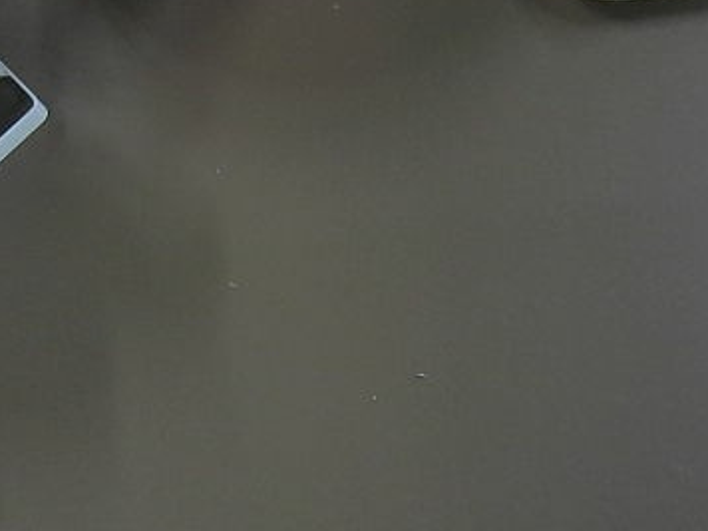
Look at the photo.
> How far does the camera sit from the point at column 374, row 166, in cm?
41.2
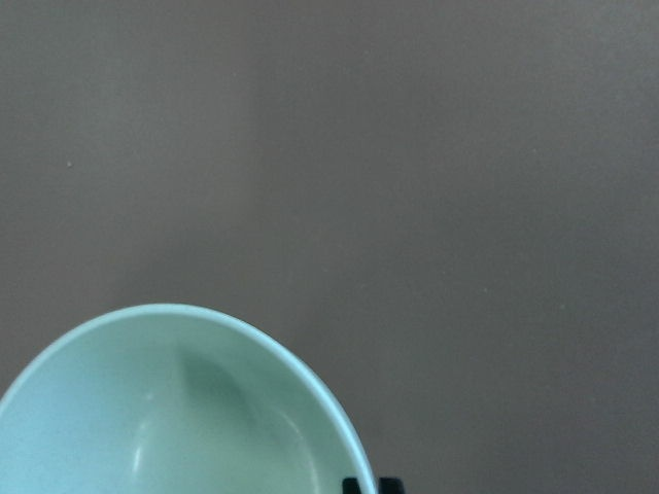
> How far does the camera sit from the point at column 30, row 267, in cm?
28.0
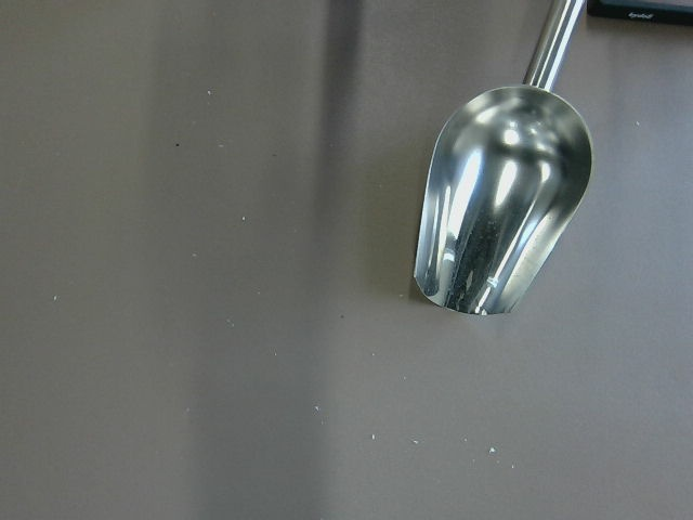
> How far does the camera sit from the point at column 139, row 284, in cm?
35.0
